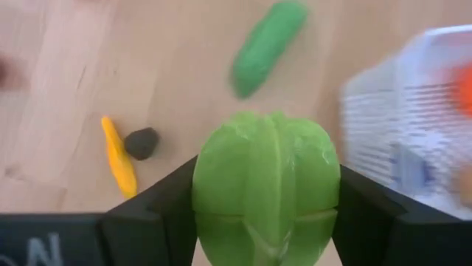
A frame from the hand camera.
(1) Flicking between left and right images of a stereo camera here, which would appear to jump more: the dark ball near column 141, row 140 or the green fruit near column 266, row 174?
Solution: the green fruit
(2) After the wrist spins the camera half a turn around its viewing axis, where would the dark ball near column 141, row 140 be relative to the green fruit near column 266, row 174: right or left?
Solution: right
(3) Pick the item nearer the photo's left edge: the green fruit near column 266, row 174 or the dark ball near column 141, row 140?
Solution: the dark ball
